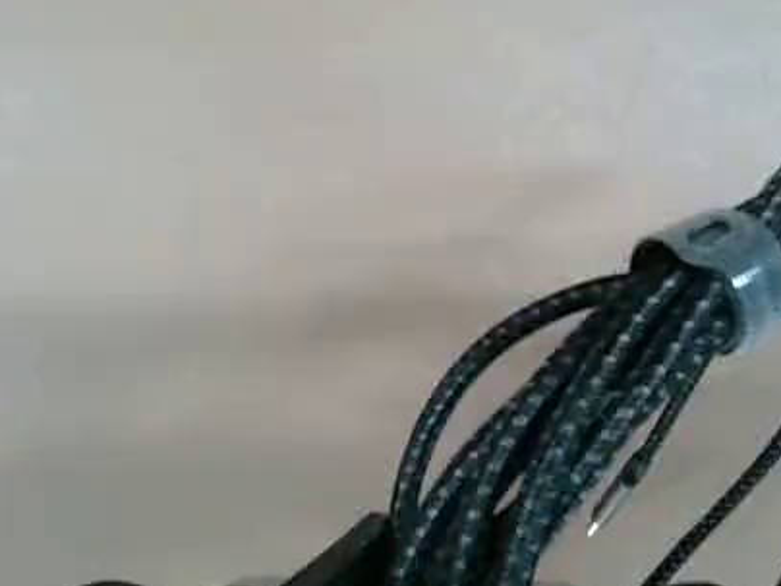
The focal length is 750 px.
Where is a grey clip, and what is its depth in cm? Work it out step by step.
Position in the image: (722, 260)
Endpoints: (697, 215), (777, 322)
Apparent size = sqrt((777 - 697)**2 + (322 - 215)**2) = 134 px
Physical size ~ 2.3 cm
Depth = focal length * physical size / apparent size = 750 * 2.3 / 134 = 12.9 cm
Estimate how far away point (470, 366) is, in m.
0.149
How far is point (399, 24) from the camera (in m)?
0.299
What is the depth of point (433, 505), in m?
0.122
